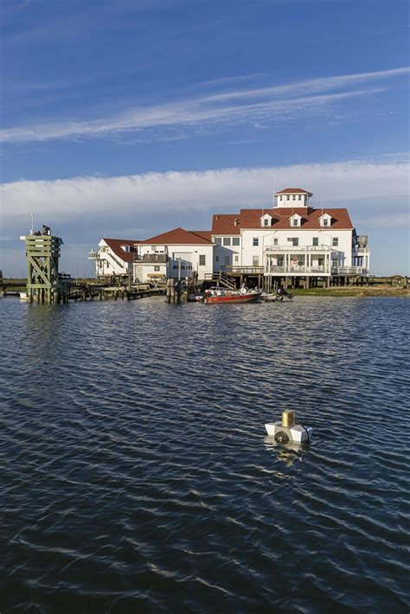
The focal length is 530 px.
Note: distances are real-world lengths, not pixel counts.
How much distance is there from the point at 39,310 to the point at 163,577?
160 feet

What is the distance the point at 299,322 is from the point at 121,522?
3529 cm

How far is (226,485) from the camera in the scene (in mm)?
12039

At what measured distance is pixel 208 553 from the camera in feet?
30.7

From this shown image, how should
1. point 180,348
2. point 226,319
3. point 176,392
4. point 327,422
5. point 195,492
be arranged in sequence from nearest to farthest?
1. point 195,492
2. point 327,422
3. point 176,392
4. point 180,348
5. point 226,319

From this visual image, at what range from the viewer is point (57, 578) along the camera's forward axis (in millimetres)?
8695

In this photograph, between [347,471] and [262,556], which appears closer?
[262,556]

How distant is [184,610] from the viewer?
7898 mm

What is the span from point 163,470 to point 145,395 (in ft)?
23.4

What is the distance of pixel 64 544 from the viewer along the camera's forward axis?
966 cm

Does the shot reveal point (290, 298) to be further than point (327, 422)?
Yes

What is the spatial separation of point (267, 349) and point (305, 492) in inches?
747

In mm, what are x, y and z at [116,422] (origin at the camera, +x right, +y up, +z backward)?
(-2783, -3625, -16547)

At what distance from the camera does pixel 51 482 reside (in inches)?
480

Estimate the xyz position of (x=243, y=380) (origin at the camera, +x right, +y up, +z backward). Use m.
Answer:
(1.65, -3.13, -22.59)

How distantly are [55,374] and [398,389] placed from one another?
14573mm

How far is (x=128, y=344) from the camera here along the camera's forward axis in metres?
32.6

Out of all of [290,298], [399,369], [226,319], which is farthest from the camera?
[290,298]

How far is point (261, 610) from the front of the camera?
7.87 m

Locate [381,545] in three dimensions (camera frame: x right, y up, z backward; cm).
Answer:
(321, -435, -962)

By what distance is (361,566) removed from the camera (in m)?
8.99

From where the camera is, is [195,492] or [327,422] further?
[327,422]

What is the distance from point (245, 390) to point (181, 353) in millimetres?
9114
